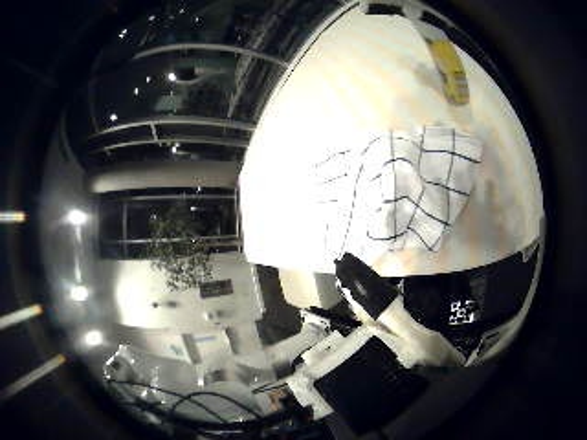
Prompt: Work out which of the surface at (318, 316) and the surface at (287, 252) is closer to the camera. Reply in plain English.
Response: The surface at (318, 316).

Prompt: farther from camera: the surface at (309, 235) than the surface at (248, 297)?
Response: No.

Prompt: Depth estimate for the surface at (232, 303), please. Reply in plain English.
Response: About 2618 millimeters.

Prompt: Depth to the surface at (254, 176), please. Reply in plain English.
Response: Roughly 1066 millimeters.

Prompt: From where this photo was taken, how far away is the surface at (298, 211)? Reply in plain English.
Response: The camera is 532 millimeters from the surface at (298, 211).

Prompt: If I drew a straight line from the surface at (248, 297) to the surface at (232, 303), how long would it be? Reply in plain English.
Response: Straight line: 402 millimeters.

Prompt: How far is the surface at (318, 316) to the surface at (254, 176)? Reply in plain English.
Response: About 1019 millimeters.

